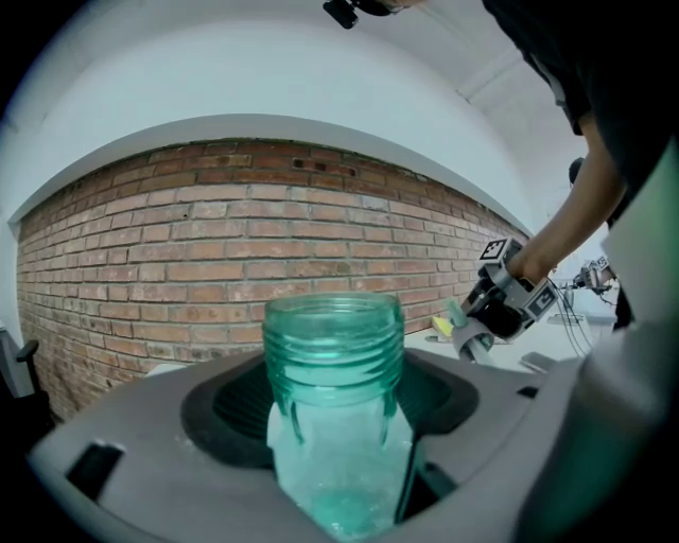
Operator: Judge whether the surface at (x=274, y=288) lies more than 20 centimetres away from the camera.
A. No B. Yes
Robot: B
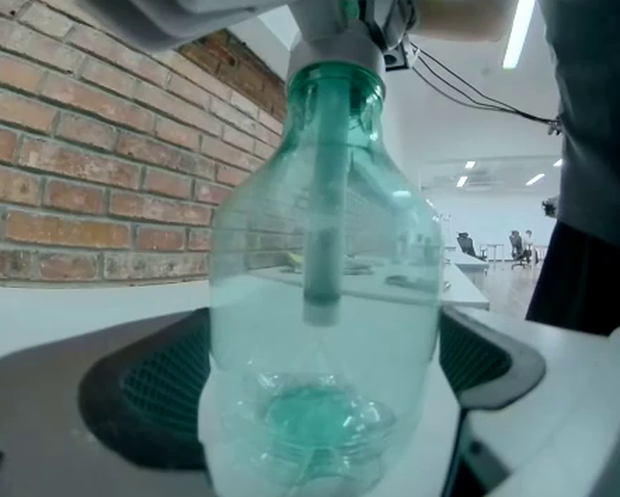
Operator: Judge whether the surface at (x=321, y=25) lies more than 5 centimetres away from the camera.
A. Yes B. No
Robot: A
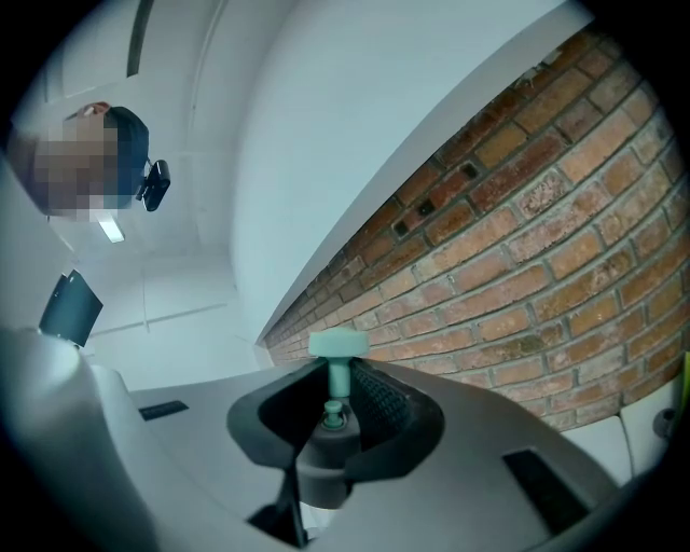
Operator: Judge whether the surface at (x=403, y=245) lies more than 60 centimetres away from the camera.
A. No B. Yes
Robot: A
